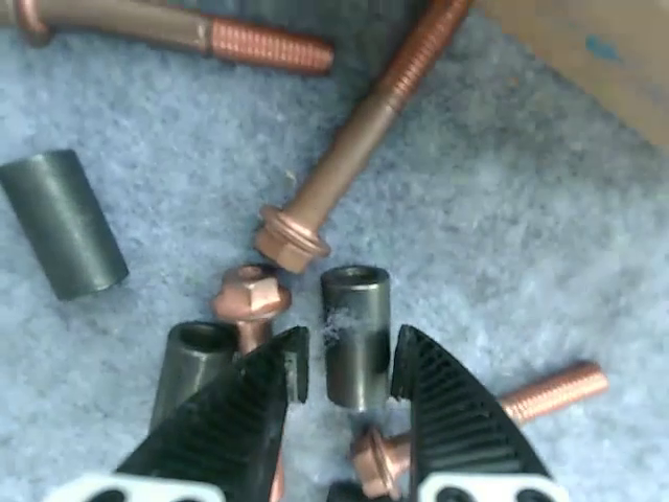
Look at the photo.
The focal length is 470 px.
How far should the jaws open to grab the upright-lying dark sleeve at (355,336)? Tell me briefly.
1.6cm

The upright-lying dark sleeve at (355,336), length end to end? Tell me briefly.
close to 3.8cm

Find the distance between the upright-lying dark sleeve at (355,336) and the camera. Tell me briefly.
Somewhere near 11.6cm.

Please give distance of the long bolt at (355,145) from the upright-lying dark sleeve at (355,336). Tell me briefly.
Close to 4.6cm.

